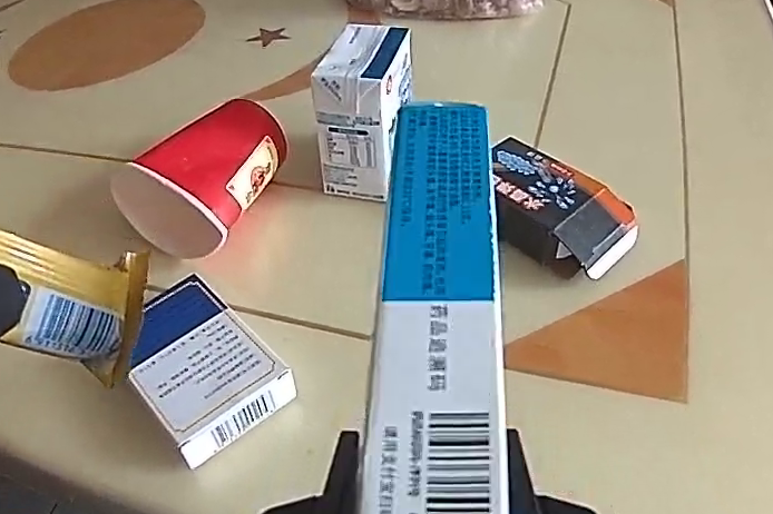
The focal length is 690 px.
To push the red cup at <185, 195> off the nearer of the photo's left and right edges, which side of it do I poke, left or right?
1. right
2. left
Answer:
1
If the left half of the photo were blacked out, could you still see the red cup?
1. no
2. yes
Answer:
1
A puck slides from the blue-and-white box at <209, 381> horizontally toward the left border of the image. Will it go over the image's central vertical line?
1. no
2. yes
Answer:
1
